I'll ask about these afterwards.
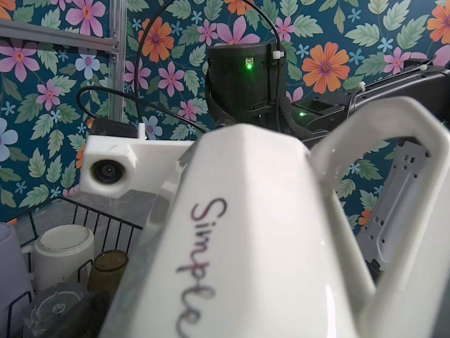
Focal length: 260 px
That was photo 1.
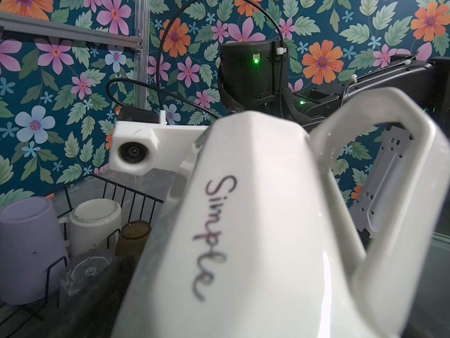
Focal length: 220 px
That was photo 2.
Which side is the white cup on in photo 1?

Left

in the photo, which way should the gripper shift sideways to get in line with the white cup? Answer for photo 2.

Left

